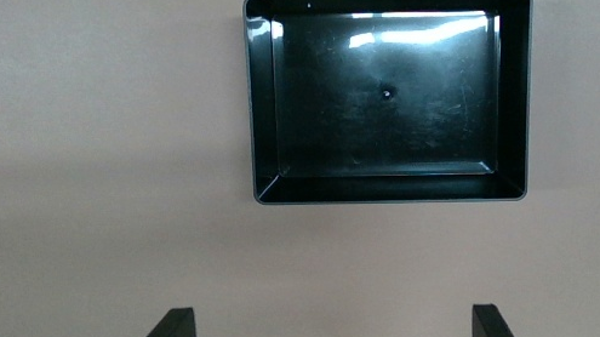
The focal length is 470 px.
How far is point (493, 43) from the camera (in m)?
0.617
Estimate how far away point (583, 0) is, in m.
0.606
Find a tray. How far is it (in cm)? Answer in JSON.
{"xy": [388, 97], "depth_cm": 63.3}
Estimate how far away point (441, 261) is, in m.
0.666
